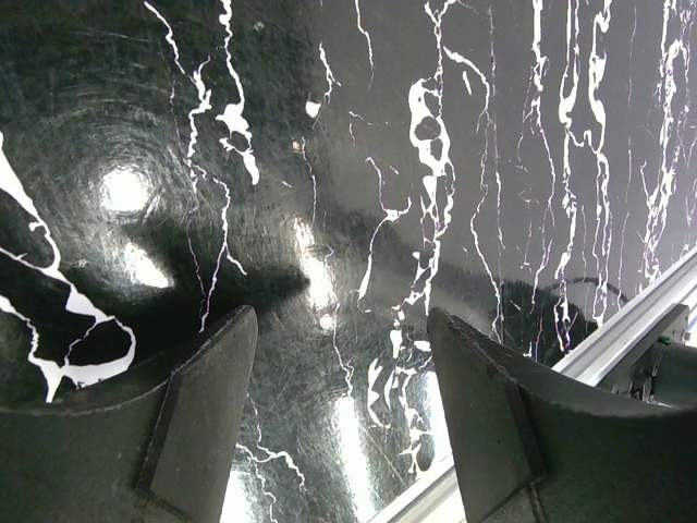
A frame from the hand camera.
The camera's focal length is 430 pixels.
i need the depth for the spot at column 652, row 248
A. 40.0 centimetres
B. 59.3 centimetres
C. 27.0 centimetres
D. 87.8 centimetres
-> A
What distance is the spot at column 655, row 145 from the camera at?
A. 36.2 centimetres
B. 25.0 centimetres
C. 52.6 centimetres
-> A
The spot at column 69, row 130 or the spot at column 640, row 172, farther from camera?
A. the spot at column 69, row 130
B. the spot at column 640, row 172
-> B
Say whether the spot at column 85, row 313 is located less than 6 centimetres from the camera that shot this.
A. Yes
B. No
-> B
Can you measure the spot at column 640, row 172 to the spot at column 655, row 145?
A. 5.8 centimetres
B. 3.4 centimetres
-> B
